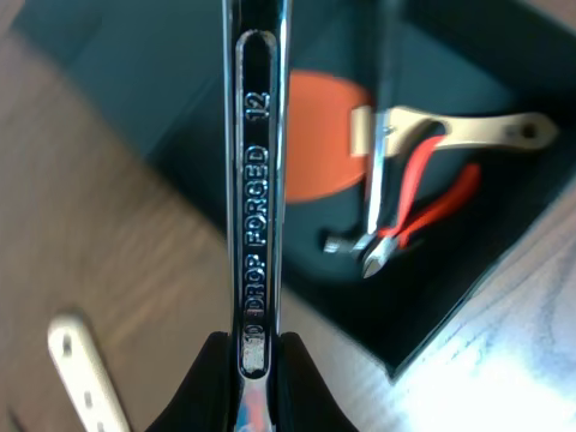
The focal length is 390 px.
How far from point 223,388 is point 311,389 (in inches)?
0.65

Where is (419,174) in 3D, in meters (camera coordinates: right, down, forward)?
(0.089, -0.028, 0.272)

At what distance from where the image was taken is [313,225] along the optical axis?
290mm

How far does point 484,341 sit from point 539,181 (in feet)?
0.367

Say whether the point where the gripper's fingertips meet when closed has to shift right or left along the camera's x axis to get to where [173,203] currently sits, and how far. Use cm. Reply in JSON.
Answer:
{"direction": "left", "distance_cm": 8.4}

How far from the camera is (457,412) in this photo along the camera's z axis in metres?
0.272

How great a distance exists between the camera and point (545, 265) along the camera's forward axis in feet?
0.895

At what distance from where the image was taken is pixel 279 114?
61 mm

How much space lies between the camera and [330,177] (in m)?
0.280

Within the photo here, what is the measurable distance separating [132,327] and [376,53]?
0.927ft

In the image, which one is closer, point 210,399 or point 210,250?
point 210,399

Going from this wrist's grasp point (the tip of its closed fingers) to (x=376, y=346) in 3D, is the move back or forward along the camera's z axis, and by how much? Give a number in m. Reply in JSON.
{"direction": "forward", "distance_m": 0.161}

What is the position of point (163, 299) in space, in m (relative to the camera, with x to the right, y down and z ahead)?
(-0.098, 0.066, 0.301)

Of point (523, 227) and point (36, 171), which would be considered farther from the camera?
point (36, 171)

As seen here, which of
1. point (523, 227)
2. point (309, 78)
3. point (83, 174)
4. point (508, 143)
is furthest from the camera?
point (83, 174)

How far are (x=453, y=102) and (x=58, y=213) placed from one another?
1.061ft

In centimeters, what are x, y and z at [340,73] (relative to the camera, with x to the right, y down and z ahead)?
(3.9, -10.7, 29.5)

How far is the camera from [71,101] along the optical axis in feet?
1.061

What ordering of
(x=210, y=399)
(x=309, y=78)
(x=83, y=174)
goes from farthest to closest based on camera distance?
(x=83, y=174) > (x=309, y=78) > (x=210, y=399)

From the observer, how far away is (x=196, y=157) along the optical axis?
0.902 ft

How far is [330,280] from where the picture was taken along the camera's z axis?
0.286 m

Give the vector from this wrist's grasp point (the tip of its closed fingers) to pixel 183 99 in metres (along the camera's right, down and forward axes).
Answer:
(-0.056, -0.105, 0.137)

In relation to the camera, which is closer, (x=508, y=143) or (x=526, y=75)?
(x=526, y=75)

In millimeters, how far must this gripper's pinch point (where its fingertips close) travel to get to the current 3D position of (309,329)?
200

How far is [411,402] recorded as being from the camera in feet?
0.905

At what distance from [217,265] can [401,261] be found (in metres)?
0.135

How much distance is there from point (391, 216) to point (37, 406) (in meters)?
0.323
